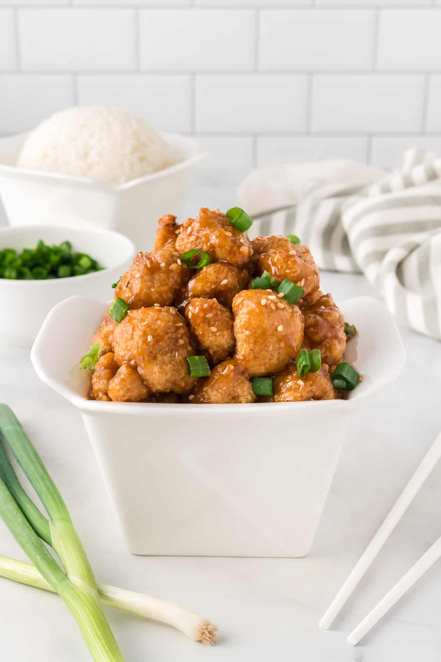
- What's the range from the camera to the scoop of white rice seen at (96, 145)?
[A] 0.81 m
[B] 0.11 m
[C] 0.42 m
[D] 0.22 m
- A
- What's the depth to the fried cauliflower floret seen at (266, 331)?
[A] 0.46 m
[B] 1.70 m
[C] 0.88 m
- A
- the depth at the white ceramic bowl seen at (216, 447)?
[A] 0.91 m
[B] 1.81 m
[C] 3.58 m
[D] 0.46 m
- D
